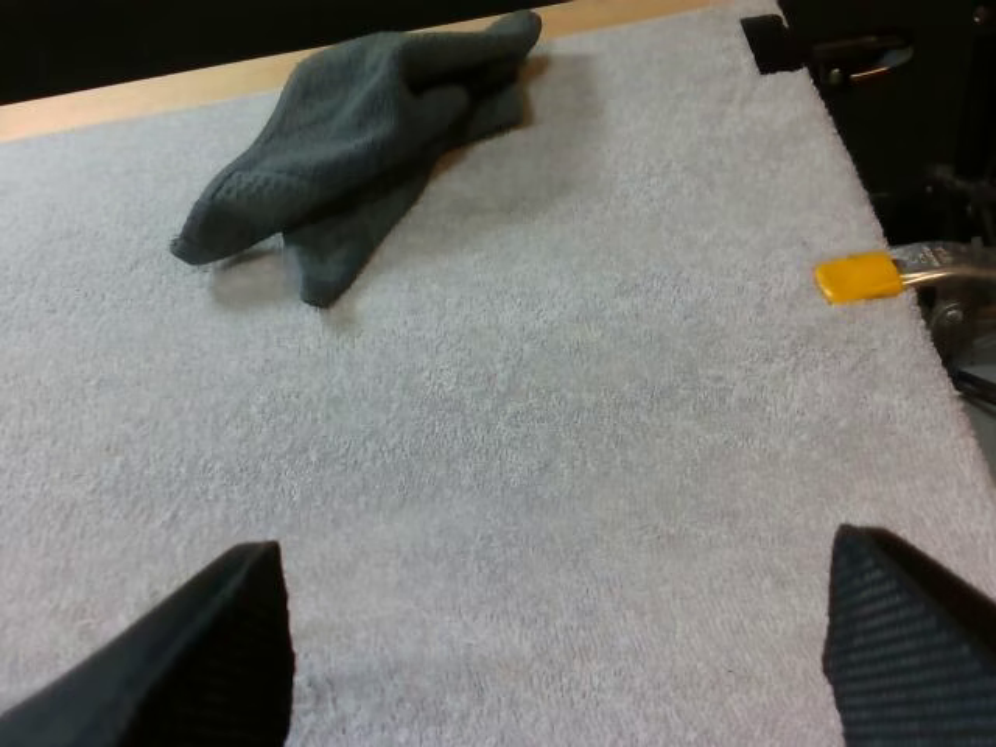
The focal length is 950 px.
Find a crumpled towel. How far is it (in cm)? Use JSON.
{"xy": [357, 140], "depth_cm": 50.9}
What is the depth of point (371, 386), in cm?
44.0
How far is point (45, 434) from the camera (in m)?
0.455
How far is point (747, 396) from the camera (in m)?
0.400
